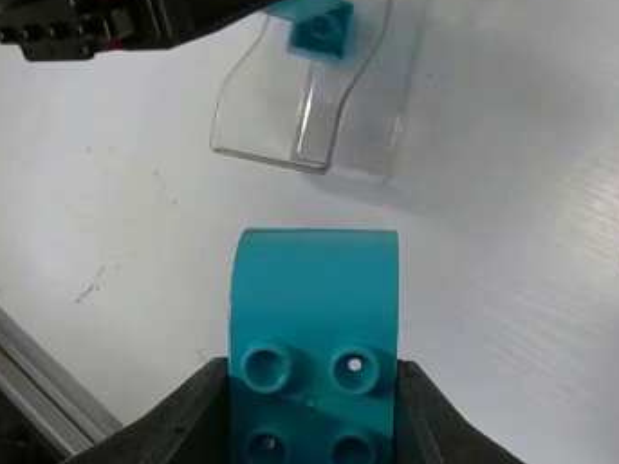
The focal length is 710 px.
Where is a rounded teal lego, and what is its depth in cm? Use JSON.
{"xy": [314, 291], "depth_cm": 13.1}
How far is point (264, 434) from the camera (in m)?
0.13
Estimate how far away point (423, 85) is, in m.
0.38
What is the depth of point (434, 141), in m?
0.38
